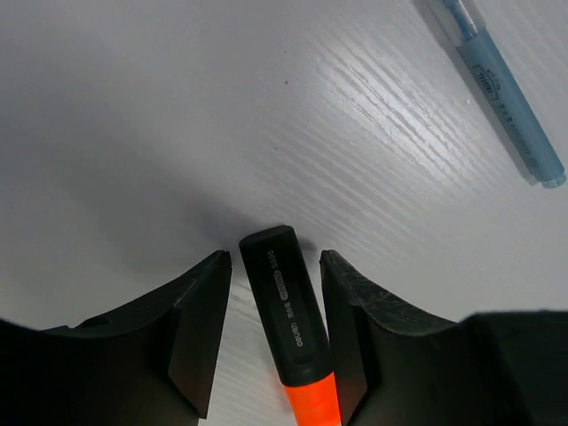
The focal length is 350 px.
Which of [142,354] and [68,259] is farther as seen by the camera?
[68,259]

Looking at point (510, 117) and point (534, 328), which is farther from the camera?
point (510, 117)

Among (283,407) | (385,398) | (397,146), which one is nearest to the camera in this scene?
(385,398)

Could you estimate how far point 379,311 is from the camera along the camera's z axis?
0.262 ft

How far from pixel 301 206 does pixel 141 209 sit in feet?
0.21

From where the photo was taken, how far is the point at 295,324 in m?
0.15

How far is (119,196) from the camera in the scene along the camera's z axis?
5.24 inches

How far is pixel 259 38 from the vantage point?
124 mm

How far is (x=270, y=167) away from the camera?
139 mm

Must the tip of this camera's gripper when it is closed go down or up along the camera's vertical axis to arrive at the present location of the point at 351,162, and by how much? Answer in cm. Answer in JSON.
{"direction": "up", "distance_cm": 3.9}

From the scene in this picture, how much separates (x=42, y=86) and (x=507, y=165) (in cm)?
18.9

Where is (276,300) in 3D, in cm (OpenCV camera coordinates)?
(-0.4, 3.4, 14.2)

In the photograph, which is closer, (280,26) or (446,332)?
(446,332)

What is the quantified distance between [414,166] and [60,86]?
0.14 m

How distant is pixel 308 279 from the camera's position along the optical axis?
0.15 m

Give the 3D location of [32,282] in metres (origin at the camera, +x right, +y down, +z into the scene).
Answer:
(-0.102, 0.026, 0.138)

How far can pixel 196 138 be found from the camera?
0.430 feet

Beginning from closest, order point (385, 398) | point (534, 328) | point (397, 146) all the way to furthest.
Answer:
point (534, 328)
point (385, 398)
point (397, 146)

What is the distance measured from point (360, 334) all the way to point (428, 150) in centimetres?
10.3

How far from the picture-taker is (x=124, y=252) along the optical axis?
0.14 meters

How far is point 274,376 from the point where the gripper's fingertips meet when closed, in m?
0.07

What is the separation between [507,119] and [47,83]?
0.581 ft

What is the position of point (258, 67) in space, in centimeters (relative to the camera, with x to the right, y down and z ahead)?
(-1.0, -5.5, 12.7)

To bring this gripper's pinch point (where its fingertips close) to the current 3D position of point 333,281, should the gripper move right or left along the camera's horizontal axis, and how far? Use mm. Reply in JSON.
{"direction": "right", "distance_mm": 21}

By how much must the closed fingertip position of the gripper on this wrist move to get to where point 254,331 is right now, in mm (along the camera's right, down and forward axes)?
(-9, 36, 11)

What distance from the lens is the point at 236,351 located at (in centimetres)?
16.2

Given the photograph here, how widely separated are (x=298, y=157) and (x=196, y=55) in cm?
5.3
